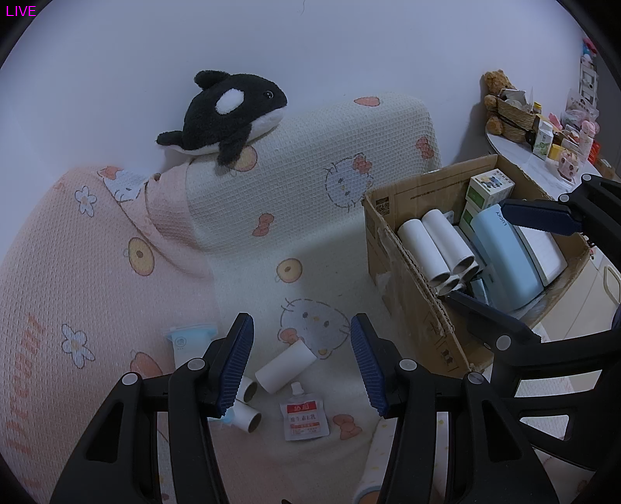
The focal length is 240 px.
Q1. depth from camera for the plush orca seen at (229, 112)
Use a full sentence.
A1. The camera sees the plush orca seen at (229, 112) at a depth of 299 millimetres.

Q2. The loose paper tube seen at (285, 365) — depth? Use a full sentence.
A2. The depth at the loose paper tube seen at (285, 365) is 354 millimetres.

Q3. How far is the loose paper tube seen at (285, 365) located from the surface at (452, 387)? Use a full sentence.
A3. A straight line from the loose paper tube seen at (285, 365) to the surface at (452, 387) would be 329 millimetres long.

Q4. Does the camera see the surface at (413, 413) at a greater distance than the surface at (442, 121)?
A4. No.

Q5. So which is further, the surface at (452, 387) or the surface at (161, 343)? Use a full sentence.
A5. For the surface at (452, 387) versus the surface at (161, 343), the deeper object is the surface at (161, 343).

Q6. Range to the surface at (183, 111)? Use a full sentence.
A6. Measured from the camera, the surface at (183, 111) is 341 millimetres away.

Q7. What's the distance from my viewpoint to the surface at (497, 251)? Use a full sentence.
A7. The camera's distance to the surface at (497, 251) comes out to 257 millimetres.

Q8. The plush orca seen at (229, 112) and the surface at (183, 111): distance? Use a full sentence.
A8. The vector from the plush orca seen at (229, 112) to the surface at (183, 111) has a length of 135 millimetres.

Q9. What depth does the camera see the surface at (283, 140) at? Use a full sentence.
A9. Judging by eye, the surface at (283, 140) is 367 millimetres from the camera.

